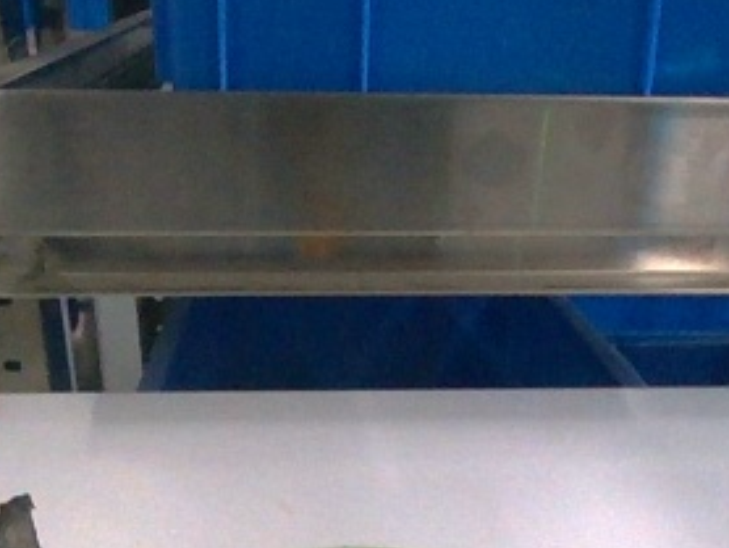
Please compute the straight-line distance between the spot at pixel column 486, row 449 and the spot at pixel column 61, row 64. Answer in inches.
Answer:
12.6 inches.
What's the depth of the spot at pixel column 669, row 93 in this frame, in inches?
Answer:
20.4 inches.
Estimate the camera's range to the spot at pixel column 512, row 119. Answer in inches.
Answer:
19.9 inches.
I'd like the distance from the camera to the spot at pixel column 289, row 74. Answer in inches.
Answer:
19.9 inches.
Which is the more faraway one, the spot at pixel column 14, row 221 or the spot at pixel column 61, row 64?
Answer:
The spot at pixel column 61, row 64.
